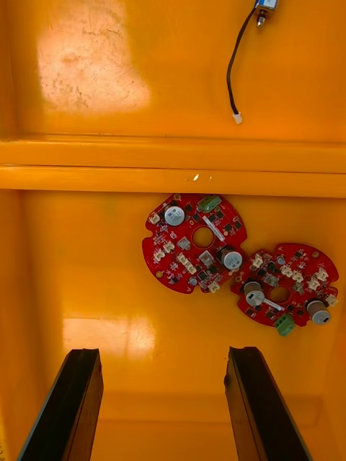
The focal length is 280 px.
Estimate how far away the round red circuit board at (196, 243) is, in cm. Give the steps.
True span ~ 8.5 cm
Opposite edges: (144, 240), (239, 247)
Span in pixels = sqrt((239 - 144)**2 + (247 - 240)**2) = 95 px
Distance from the camera = focal length * true span / span in pixels = 280 * 8.5 / 95 = 25.1 cm
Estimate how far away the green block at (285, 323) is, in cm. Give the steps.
True span ~ 1.8 cm
Opposite edges: (278, 331), (292, 318)
Span in pixels = sqrt((292 - 278)**2 + (331 - 318)**2) = 19 px
Distance from the camera = focal length * true span / span in pixels = 280 * 1.8 / 19 = 26.5 cm
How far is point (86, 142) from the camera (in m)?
0.176
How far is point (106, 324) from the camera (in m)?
0.277
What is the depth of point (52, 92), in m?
0.221
